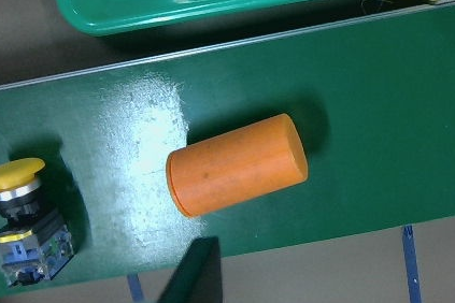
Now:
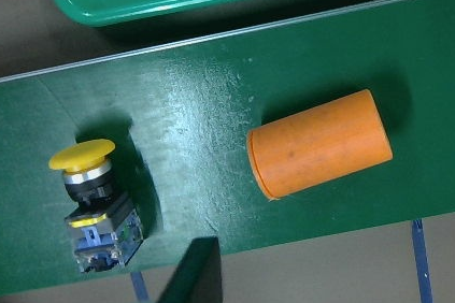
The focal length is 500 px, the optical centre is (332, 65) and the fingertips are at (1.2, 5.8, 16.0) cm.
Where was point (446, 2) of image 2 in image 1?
[431, 19]
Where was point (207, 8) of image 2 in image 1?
[206, 19]
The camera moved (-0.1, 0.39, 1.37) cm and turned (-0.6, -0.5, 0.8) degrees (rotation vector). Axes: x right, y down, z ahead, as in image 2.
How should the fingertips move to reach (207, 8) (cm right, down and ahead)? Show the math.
In image 1: (206, 19)
Lens distortion: small
Without the rotation = (206, 19) rotated by (0.6, 0.5, -0.8) degrees = (210, 16)
Shift in y = 16 - 8 = 8 px, too small to triangulate
Depth by eye ≈ 37.9 cm
Right of the camera = (x - centre x) × depth / focal length = (207 - 332) × 37.9 / 500 = -9.5 cm
Down from the camera = (y - centre y) × depth / focal length = (8 - 65) × 37.9 / 500 = -4.3 cm
From the fingertips = (right, down, depth) - fingertips = (-9.5, -4.3, 37.9) - (1.2, 5.8, 16.0) = (-10.7, -10.1, 21.9) cm
Between the fingers? no
